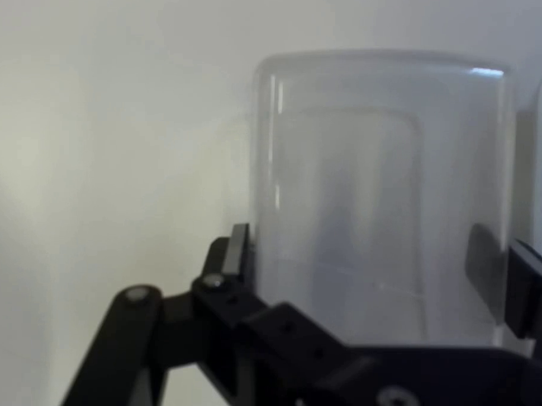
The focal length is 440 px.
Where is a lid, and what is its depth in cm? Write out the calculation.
Pixel: (385, 136)
Endpoints: (255, 193), (508, 200)
Span in pixels = √((508 − 255)² + (200 − 193)²) = 253 px
True span ≈ 11.8 cm
Distance = focal length × true span ÷ span in pixels = 440 × 11.8 ÷ 253 = 20.5 cm
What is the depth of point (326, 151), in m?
0.21
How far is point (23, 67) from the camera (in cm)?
21.7
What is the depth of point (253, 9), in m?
0.21
